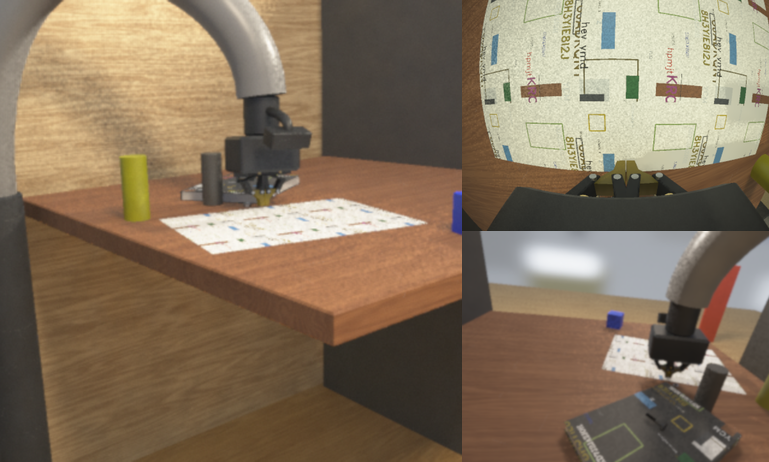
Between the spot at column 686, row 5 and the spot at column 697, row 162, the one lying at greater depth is the spot at column 697, row 162.
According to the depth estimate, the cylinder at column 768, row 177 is 0.085 m from the camera.
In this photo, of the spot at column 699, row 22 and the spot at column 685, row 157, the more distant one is the spot at column 685, row 157.
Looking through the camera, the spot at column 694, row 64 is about 0.087 m away.
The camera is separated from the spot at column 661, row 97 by 0.094 m.
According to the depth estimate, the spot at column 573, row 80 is 0.093 m from the camera.
